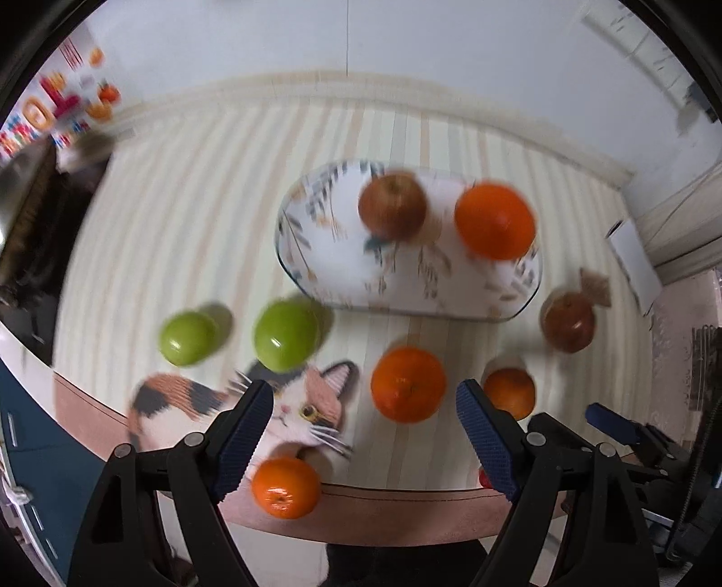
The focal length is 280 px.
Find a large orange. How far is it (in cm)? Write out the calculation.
Position in the image: (407, 379)
Opposite edges: (394, 421), (420, 349)
Apparent size = √((420 - 394)² + (421 - 349)²) = 77 px
Physical size ≈ 6.3 cm
Depth = focal length · physical size / apparent size = 280 · 6.3 / 77 = 22.9 cm
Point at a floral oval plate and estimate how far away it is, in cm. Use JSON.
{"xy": [327, 249], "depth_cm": 27.0}
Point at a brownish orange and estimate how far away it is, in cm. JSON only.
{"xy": [510, 388], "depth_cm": 21.2}
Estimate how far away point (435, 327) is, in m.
0.27
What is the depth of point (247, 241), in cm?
27.7
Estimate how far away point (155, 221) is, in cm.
27.8
